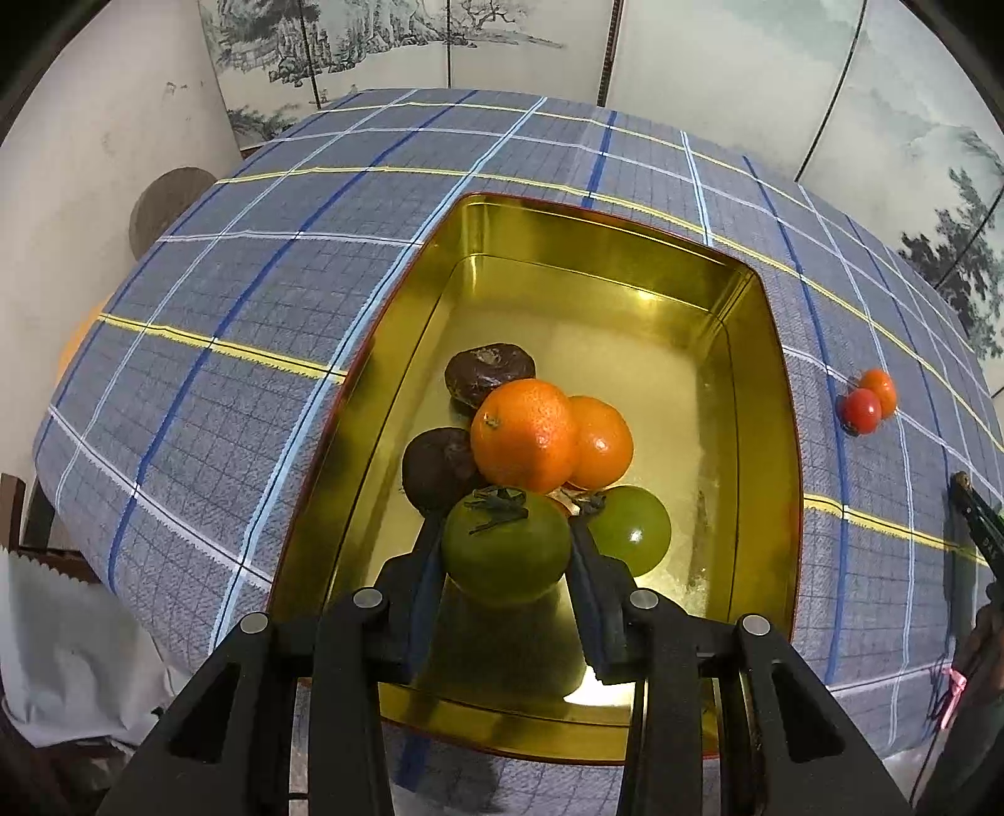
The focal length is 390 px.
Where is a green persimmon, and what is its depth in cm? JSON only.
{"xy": [506, 547], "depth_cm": 9.6}
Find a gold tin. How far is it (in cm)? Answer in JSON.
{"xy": [761, 401], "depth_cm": 15.9}
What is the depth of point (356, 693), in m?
0.050
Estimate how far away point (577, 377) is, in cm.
19.1
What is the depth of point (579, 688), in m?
0.128
